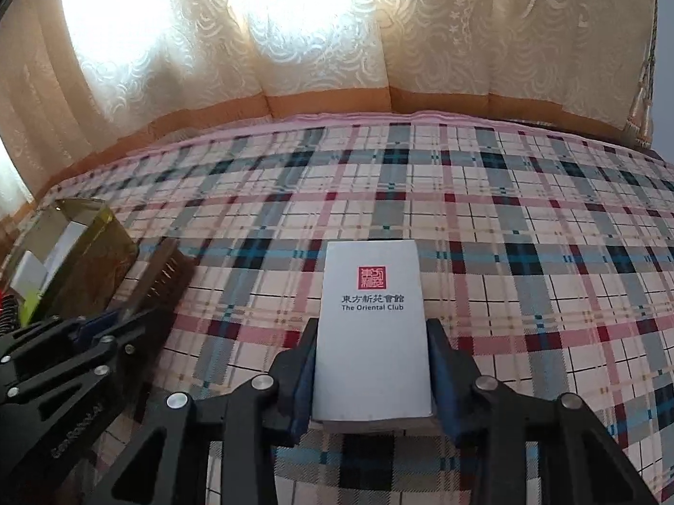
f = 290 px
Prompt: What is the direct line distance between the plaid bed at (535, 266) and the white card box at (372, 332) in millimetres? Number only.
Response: 110

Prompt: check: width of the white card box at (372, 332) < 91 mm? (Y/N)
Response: Y

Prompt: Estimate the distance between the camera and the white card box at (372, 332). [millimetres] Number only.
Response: 104

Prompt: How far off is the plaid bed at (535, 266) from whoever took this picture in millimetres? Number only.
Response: 154

